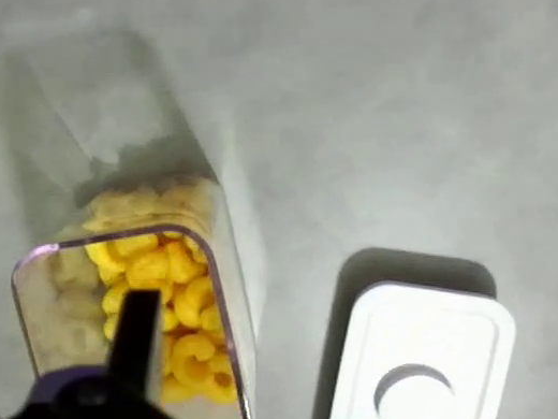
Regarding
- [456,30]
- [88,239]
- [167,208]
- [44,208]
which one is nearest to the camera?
[88,239]

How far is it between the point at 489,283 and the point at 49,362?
0.959ft

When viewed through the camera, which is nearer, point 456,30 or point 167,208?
point 167,208

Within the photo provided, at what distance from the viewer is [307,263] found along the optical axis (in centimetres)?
53.3

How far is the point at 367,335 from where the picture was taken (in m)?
0.546

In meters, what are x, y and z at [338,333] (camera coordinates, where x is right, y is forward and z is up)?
(0.041, 0.548, -0.086)

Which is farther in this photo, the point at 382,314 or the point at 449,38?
the point at 382,314

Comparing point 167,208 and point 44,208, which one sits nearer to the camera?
point 167,208

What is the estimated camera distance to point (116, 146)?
512 mm

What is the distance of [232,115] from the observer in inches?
19.95

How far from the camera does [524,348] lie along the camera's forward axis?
0.551 m

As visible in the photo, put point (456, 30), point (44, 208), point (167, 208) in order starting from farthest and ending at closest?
point (44, 208) > point (456, 30) > point (167, 208)

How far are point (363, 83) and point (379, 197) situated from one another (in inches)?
2.95

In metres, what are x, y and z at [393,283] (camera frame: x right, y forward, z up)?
(0.076, 0.531, -0.049)

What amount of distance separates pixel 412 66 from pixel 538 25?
0.255 ft

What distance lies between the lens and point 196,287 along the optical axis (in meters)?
0.492

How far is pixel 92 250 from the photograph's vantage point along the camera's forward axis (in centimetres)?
51.4

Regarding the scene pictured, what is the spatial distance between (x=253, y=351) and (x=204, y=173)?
0.127 metres

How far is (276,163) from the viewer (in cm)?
51.5

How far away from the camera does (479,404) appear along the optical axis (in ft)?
1.836

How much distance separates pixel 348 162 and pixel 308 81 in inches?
2.31

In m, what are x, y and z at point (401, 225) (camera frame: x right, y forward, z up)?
(0.081, 0.525, -0.011)

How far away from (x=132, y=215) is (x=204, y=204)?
48 millimetres
